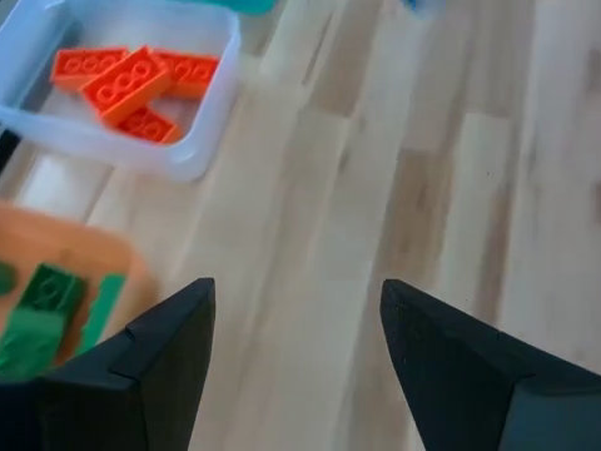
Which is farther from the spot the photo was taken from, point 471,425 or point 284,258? Point 284,258.
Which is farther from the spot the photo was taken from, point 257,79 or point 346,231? Point 257,79.
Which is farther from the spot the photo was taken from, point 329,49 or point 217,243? Point 329,49.
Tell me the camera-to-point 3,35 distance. 29.7 centimetres.
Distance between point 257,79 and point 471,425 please 33.2 centimetres.
